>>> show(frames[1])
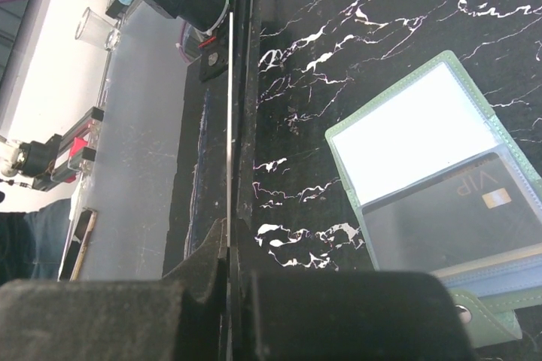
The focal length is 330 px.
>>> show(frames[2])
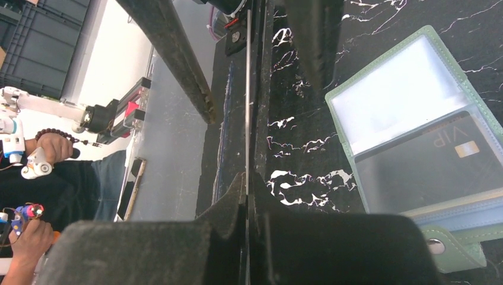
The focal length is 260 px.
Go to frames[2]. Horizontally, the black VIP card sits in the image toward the right.
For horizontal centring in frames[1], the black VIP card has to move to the left.
